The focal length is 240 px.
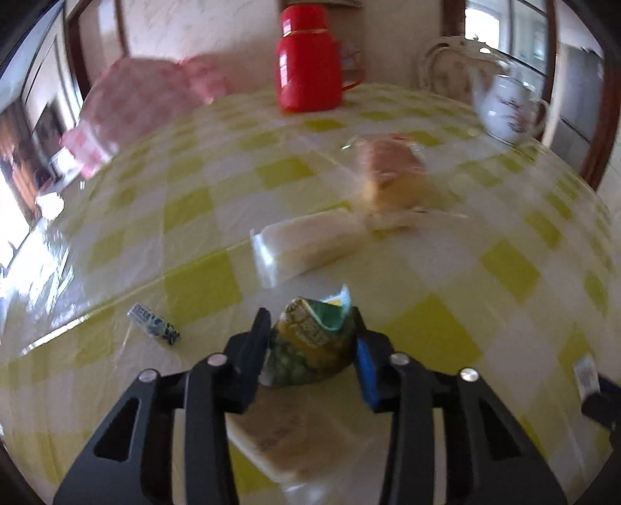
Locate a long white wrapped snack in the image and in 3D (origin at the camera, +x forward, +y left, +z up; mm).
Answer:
(307,245), at (156, 2, 7)

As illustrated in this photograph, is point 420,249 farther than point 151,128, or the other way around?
point 151,128

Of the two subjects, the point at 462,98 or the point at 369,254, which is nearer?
the point at 369,254

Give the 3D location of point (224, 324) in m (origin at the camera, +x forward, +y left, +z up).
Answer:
(0.140, 0.054, -0.043)

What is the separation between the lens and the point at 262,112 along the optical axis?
44.2 cm

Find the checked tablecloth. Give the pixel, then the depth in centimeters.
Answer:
[505,268], 14.8 centimeters

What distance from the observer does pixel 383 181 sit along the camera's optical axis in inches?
6.44

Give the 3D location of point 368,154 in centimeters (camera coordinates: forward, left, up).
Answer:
(18.1, -4.8, 8.4)

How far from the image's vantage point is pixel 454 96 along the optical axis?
81.5cm

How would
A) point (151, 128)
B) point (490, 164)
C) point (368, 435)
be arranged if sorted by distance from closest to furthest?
point (368, 435) < point (490, 164) < point (151, 128)

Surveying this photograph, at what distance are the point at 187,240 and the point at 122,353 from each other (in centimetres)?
11.3

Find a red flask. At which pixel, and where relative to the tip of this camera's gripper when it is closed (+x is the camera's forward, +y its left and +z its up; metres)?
[307,58], offset (0.203, 0.006, 0.402)

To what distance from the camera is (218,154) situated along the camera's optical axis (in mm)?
311

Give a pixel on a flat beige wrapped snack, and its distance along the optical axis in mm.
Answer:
(280, 439), 94 mm

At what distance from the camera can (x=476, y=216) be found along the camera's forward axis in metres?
0.190

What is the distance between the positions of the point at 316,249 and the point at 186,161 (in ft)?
0.935

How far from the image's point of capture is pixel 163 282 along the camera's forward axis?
0.536ft

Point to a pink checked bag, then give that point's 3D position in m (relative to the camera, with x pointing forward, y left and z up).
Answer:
(136,101), at (0.612, 0.698, 0.620)

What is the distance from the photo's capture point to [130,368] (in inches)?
4.56

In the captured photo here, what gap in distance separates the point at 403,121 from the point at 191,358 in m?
0.461

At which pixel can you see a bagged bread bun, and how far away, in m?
(392, 175), 0.163 m

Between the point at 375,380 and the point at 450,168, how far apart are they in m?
0.281

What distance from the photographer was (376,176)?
16.6 centimetres
